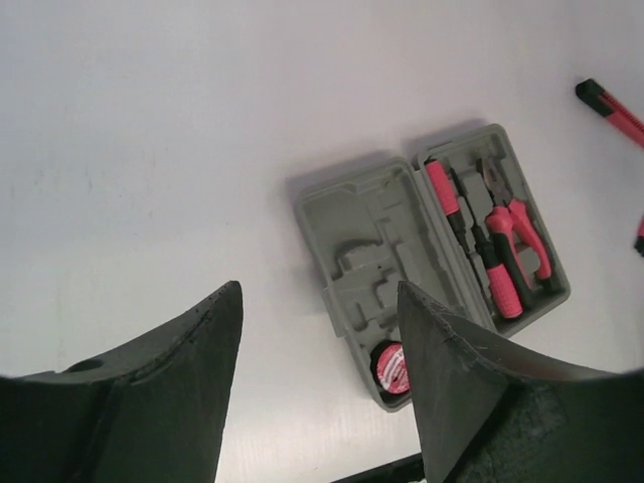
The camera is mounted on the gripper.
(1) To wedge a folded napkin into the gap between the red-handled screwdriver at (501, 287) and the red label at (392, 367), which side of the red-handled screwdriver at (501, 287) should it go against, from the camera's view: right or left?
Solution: left
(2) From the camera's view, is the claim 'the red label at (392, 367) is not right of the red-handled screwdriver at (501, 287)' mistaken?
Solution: no
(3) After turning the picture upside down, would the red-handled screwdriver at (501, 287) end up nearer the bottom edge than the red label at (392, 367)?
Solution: yes
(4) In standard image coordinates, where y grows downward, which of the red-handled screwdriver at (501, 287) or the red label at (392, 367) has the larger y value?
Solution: the red label
